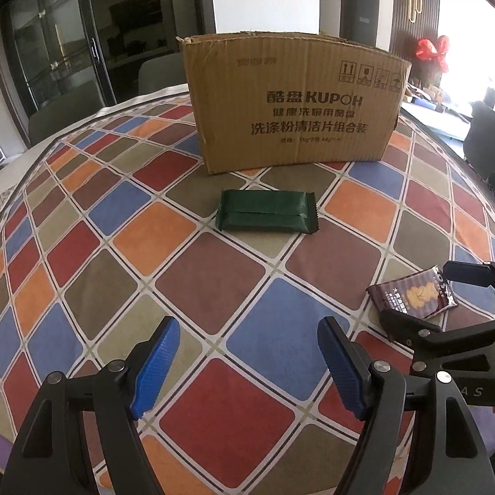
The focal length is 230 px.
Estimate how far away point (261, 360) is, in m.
0.144
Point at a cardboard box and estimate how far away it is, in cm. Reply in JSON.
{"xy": [295, 104], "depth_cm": 18.6}
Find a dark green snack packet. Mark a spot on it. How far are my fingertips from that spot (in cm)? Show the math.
Where the fingertips would meet: pixel (248, 320), depth ≈ 13.1 cm
Dark green snack packet: pixel (266, 214), depth ≈ 20.1 cm
Ahead = object depth − fingertip depth = 20.1 − 13.1 = 7.0 cm
Right of the fingertips ≈ 1.6 cm
Down from the fingertips ≈ -7.3 cm
Total distance = √(ahead² + right² + down²) = √(7.0² + 1.6² + (-7.3)²) = 10.2 cm
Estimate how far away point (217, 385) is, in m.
0.136
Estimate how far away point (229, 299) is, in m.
0.170
